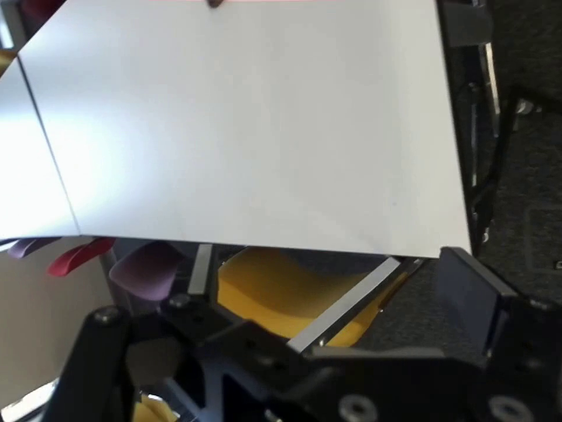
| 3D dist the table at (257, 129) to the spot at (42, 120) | 1142 mm |
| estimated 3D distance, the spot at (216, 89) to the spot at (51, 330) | 3300 mm |
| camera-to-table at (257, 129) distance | 811 mm |
